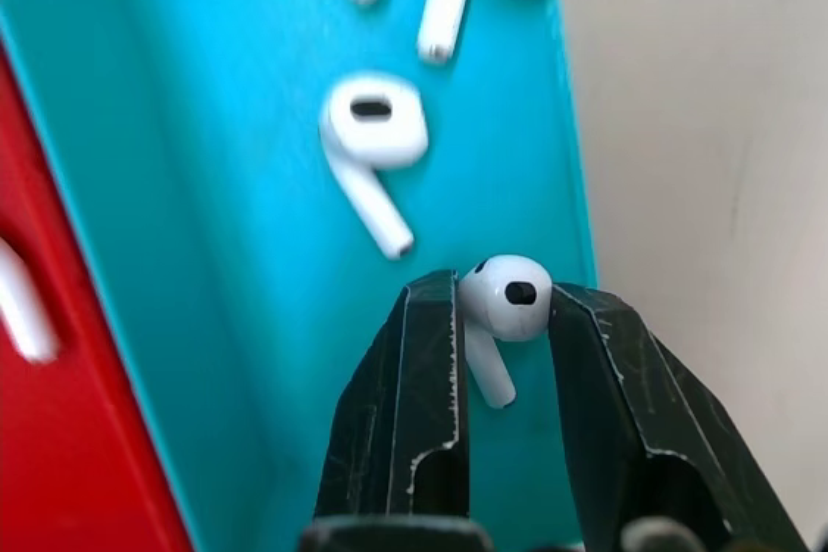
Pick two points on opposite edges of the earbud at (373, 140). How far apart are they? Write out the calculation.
Real span ≈ 3.0 cm
Edge pixels: (373, 74), (373, 239)
Span in pixels = 239 − 74 = 165 px
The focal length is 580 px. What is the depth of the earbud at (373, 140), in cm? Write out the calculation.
Distance from the camera = focal length × real span ÷ span in pixels = 580 × 3.0 ÷ 165 = 10.5 cm
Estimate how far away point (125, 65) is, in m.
0.10
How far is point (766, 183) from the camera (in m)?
0.12
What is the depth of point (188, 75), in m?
0.10
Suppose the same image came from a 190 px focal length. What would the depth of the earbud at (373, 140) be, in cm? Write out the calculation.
Distance from the camera = focal length × real span ÷ span in pixels = 190 × 3.0 ÷ 165 = 3.5 cm
